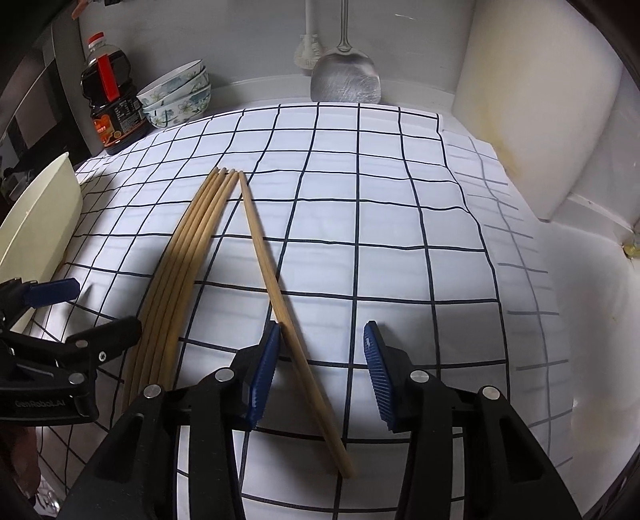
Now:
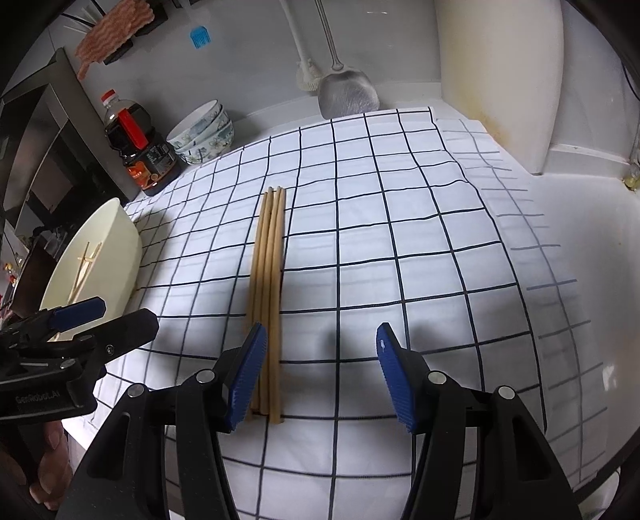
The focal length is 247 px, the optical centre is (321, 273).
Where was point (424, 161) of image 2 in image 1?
[418, 173]
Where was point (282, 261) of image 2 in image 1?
[205, 268]
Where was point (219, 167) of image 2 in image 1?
[181, 134]
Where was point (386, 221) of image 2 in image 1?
[353, 242]
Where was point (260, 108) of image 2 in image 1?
[247, 77]
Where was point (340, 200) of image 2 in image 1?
[301, 201]
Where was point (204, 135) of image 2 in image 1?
[174, 96]
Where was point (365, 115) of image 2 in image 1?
[360, 105]
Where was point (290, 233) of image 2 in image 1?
[226, 232]
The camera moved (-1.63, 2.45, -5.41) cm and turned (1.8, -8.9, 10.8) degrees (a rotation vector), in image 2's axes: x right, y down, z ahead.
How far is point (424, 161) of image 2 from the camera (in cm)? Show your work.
In image 1: (418, 173)
Lens distortion: too large to triangulate
Depth ≈ 24.3 cm
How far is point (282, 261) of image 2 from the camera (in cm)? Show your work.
In image 1: (205, 268)
Lens distortion: too large to triangulate
Depth ≈ 21.3 cm
